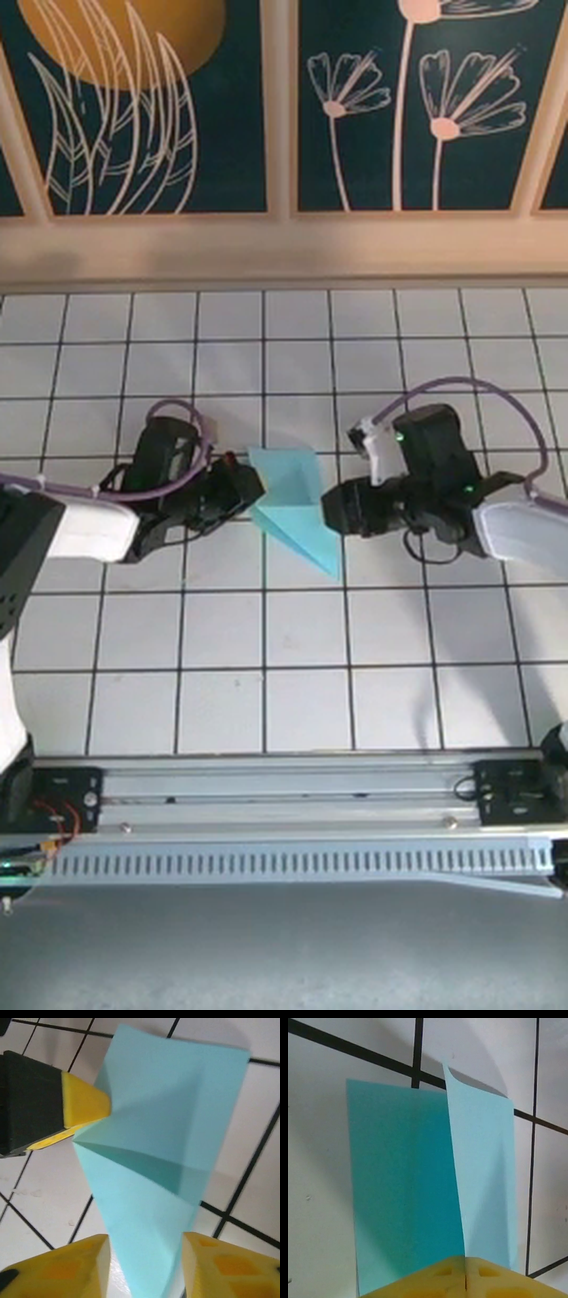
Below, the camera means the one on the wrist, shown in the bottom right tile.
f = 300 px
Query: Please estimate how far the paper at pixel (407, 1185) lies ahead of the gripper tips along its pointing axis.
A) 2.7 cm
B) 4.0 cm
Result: A
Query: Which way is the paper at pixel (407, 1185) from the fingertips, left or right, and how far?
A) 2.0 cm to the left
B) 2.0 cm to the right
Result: A
